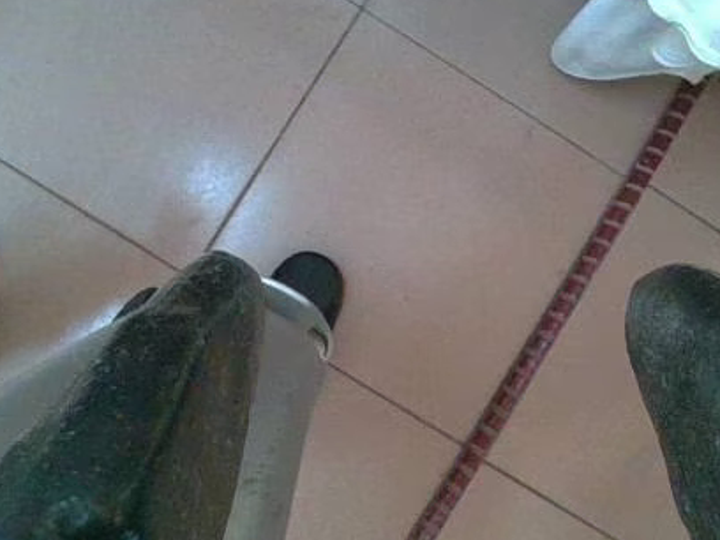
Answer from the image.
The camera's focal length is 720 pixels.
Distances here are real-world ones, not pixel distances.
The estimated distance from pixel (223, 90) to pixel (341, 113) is 4.4 inches.
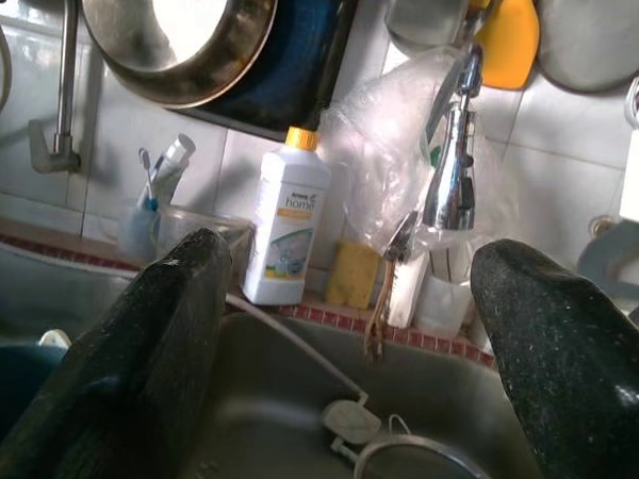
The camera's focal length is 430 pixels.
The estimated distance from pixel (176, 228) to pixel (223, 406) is 9.1 inches.
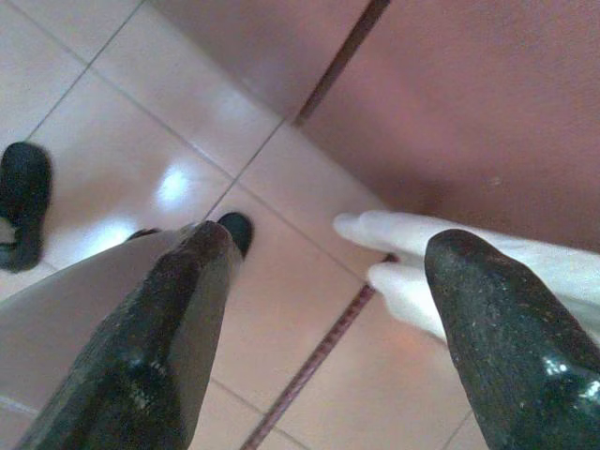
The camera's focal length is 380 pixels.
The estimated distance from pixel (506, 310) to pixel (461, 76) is 9.5 inches.
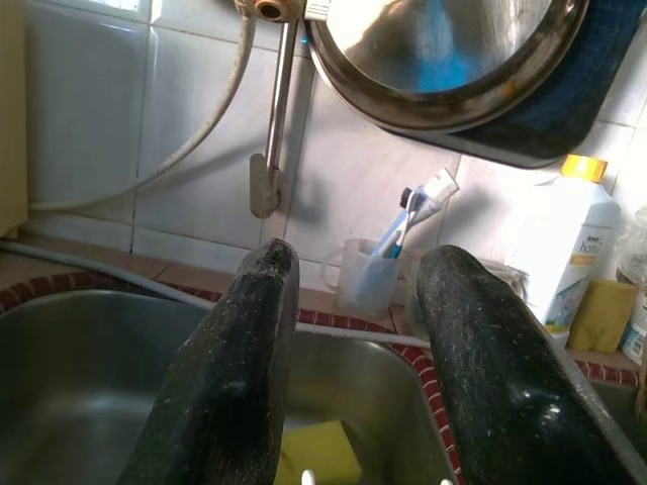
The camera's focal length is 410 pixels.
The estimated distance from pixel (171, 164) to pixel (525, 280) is 16.2 inches.
